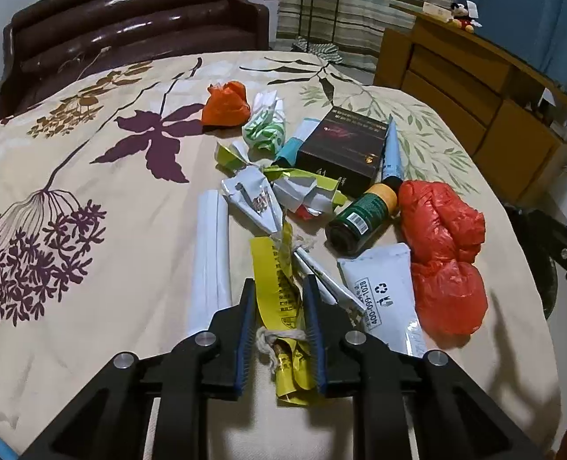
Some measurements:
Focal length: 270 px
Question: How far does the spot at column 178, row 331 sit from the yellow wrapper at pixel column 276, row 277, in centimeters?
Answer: 5.7 centimeters

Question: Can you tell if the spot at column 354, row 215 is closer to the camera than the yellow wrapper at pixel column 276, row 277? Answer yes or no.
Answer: no

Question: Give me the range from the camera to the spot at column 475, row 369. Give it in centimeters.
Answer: 11.2 centimeters

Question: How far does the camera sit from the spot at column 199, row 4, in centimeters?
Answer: 147.9 centimeters

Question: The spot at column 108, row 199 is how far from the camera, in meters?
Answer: 0.170 meters

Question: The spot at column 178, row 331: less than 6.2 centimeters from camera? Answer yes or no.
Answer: no

